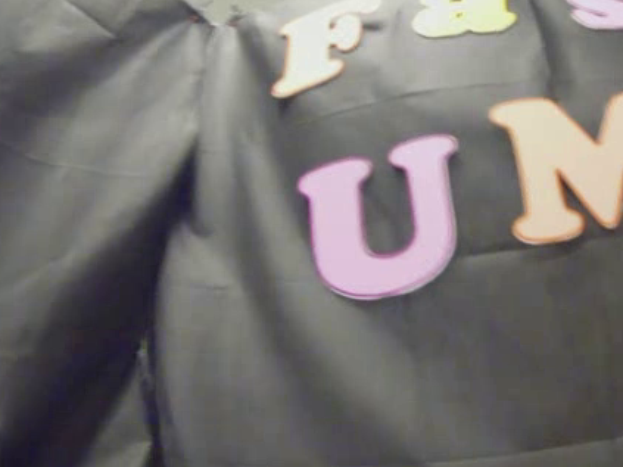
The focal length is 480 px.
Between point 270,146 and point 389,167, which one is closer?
point 389,167

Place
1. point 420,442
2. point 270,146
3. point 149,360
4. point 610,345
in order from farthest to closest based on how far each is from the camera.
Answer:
point 270,146
point 149,360
point 420,442
point 610,345

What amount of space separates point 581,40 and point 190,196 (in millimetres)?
932

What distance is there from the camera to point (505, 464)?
23.69 inches

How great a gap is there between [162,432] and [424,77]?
3.118ft

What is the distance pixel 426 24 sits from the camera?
1.035 m

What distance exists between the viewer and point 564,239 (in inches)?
27.07

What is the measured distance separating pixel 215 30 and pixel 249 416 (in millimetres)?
1242

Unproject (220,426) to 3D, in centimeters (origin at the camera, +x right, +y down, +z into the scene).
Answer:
(-20.3, 38.1, 83.8)

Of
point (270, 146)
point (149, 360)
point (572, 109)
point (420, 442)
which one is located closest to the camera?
point (420, 442)

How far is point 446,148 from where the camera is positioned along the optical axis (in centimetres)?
85.9

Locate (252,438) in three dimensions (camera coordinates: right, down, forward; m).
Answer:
(-0.137, 0.394, 0.803)

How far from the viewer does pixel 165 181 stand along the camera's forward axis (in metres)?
1.051

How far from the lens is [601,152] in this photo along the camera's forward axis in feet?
2.349

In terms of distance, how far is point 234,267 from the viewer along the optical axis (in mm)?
975

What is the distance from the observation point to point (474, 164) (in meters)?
0.822

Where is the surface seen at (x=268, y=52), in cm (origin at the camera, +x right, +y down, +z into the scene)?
(-17.1, -54.4, 123.1)

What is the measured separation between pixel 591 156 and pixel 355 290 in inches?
19.19

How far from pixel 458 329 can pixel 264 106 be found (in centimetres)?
77.5

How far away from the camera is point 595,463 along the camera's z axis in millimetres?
540

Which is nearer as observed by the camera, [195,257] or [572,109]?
[572,109]

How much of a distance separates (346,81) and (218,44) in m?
0.549

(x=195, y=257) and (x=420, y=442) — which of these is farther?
(x=195, y=257)
